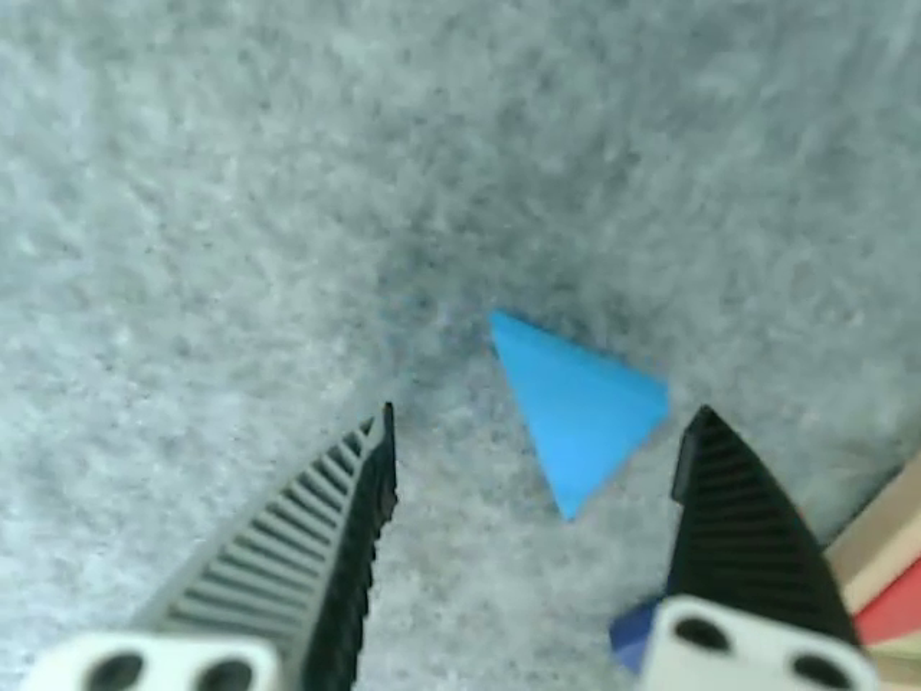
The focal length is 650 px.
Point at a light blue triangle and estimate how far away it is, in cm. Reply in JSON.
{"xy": [579, 408], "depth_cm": 10.2}
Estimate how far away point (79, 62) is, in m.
0.075
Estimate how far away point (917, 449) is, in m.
0.114
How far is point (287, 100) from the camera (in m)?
0.078
